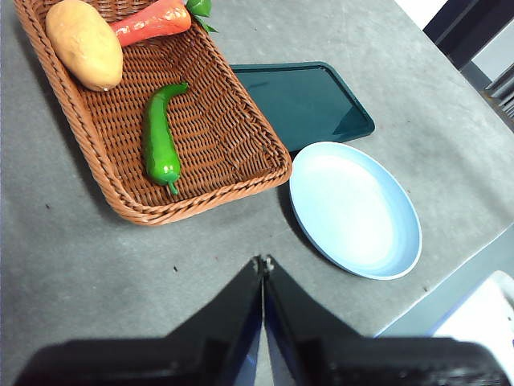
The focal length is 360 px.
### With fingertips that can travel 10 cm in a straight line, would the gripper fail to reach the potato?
yes

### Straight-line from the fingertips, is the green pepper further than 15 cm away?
yes

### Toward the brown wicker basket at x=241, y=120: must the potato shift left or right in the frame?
right

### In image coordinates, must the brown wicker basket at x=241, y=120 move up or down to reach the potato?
up

